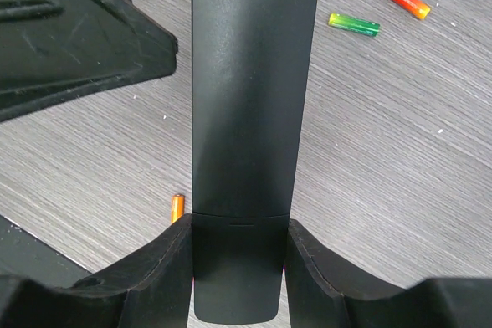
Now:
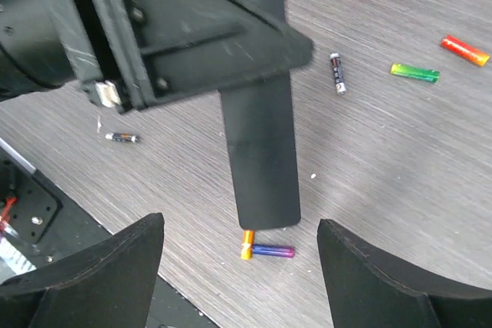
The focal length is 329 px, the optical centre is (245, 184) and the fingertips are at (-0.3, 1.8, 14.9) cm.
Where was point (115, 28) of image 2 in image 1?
out of view
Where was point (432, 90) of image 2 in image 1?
[371, 46]
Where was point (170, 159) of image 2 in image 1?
[74, 128]
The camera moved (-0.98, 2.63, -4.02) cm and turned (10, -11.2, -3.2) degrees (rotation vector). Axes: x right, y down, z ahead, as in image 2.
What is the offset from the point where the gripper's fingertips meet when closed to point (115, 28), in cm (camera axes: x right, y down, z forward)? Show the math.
Same point in image 1: out of view, so can't triangulate
Depth ≈ 13.2 cm
Right of the camera ≈ -5.3 cm
Down from the camera ≈ -6.4 cm
From the fingertips = (right, down, depth) - fingertips = (-5.3, -6.4, 13.2) - (-0.3, 1.8, 14.9) = (-5.0, -8.2, -1.7) cm
Between the fingers? no
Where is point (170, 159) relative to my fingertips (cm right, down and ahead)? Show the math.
Same point in image 1: (74, 128)
Lens distortion: small
Without the rotation = (74, 128) rotated by (-10, 11.2, 3.2) degrees = (152, 181)
Disparity in y = 181 - 159 = 22 px
Pixels from centre = 181 - 184 = -3 px
Depth = (focal length × move down - pixels from centre × move ahead) / disparity = (329 × 2.63 - (-3) × (-4.02)) / 22 = (865.27 - 12.06) / 22 = 853.21 / 22 = 38.8 cm
Right of the camera = (x - centre x) × depth / focal length = (170 - 245) × 38.8 / 329 = -8.8 cm
Down from the camera = (y - centre y) × depth / focal length = (159 - 184) × 38.8 / 329 = -2.9 cm
From the fingertips = (right, down, depth) - fingertips = (-8.8, -2.9, 38.8) - (-0.3, 1.8, 14.9) = (-8.5, -4.7, 23.9) cm
Between the fingers? no
